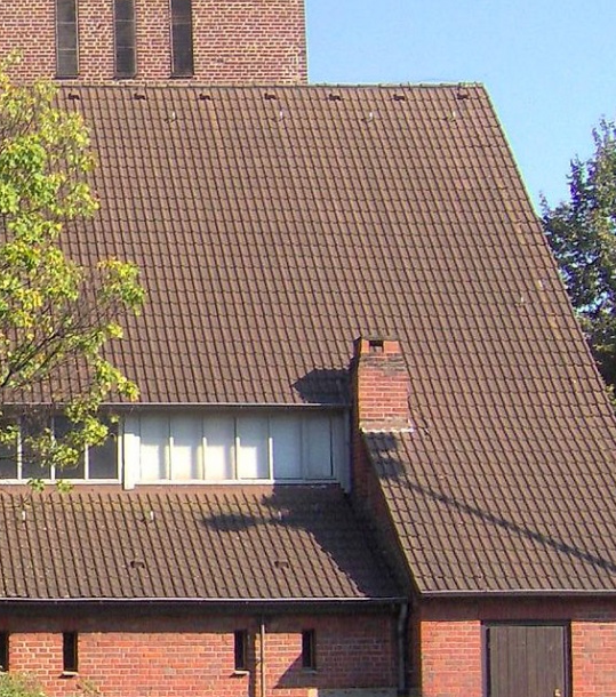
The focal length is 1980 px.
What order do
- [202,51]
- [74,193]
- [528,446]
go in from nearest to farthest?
[74,193] → [528,446] → [202,51]

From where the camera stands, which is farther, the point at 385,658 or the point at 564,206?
the point at 564,206

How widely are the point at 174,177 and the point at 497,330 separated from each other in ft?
20.6

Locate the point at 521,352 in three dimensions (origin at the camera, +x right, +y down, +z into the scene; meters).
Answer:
(3.38, 0.06, 31.56)

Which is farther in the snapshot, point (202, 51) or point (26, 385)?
point (202, 51)

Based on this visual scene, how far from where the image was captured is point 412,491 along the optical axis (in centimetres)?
2889

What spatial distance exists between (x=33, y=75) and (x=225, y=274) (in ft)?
33.3

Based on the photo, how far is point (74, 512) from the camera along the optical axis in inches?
1140

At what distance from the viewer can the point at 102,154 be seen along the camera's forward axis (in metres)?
33.9

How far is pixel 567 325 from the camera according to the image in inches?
1266

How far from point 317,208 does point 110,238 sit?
374 centimetres

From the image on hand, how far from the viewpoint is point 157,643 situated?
27741 millimetres

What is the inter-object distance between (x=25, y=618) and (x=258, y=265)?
25.6 ft

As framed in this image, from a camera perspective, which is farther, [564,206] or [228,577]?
[564,206]

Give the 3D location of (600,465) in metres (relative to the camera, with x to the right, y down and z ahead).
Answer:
(4.35, 1.73, 29.77)

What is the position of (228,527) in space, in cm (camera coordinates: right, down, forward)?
(-118, 262, 2914)

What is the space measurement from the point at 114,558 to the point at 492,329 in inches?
300

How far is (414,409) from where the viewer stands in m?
30.4

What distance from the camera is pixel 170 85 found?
118 feet

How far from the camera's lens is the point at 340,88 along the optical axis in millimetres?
36329

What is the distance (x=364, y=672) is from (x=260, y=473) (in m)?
3.64

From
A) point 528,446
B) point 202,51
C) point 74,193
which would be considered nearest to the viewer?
point 74,193

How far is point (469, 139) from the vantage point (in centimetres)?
3549
